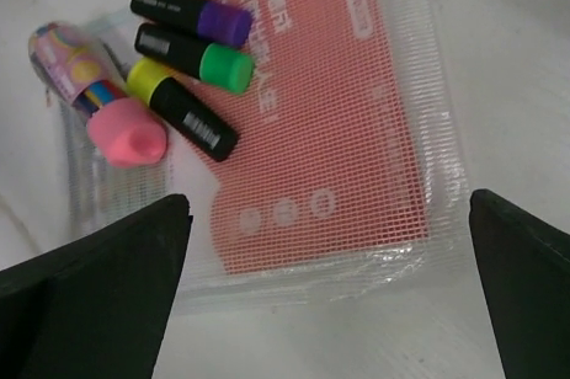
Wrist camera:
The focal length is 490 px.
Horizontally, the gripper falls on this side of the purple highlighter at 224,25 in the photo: right
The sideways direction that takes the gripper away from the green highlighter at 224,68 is right.
